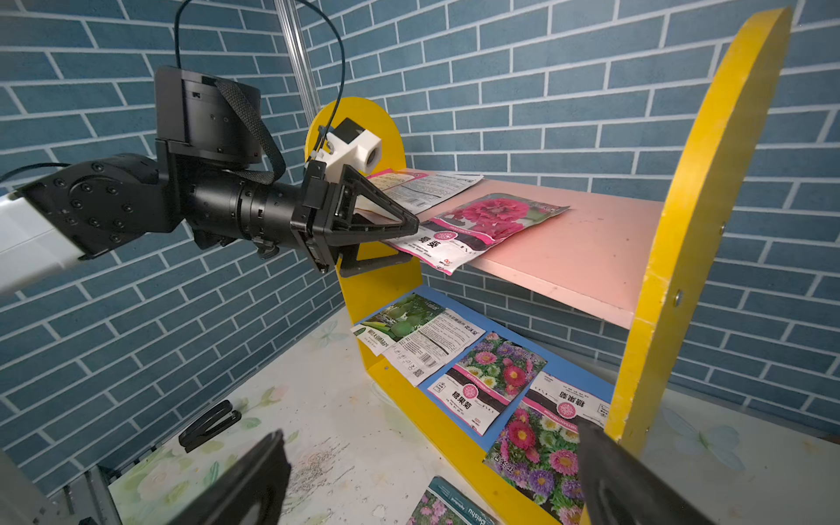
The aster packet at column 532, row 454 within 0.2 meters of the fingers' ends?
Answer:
nope
